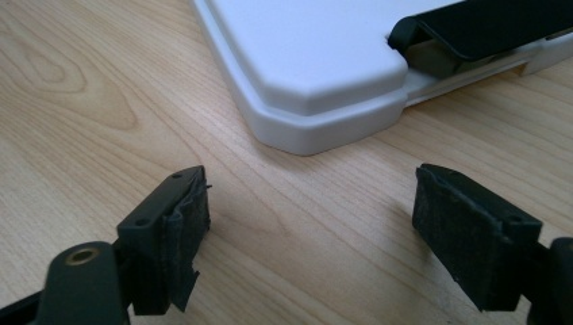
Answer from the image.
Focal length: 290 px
Q: Point [492, 159] vs the lid at [318, 75]: how much deeper into the scene is the first?
A: 2.1 cm
Q: What depth does the camera see point [169, 22] at?
A: 16.5 cm
Q: How far is point [262, 18] from where the picture was taken?
A: 12.1 cm
